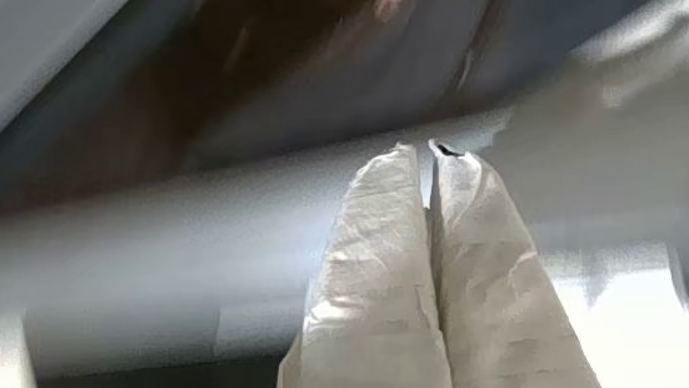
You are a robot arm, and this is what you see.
<question>Compare the spot at pixel (517, 56) with the spot at pixel (76, 81): which one is closer to the camera?
1: the spot at pixel (76, 81)
2: the spot at pixel (517, 56)</question>
<answer>1</answer>
<question>What is the depth value of the spot at pixel (667, 14)?
1: 194.1 cm
2: 89.2 cm
3: 41.0 cm</question>
<answer>3</answer>
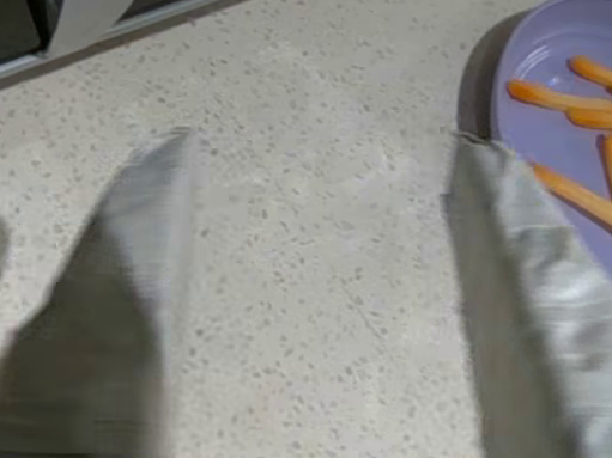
<question>What is the depth value of the spot at pixel (247, 280)?
1: 31.0 cm
2: 16.3 cm</question>
<answer>1</answer>
